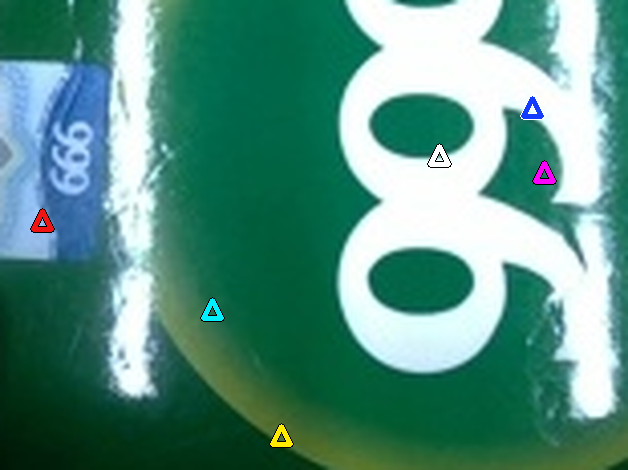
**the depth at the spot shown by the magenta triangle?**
6.1 centimetres or so.

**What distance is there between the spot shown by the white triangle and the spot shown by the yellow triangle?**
~2.2 centimetres

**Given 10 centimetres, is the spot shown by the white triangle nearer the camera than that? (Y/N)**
Y.

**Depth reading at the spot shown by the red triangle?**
Around 6.2 centimetres.

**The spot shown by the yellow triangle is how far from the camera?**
Around 6.2 centimetres.

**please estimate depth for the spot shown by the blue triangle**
Depth: 6.0 centimetres.

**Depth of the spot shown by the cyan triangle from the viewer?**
Looks like 6.2 centimetres.

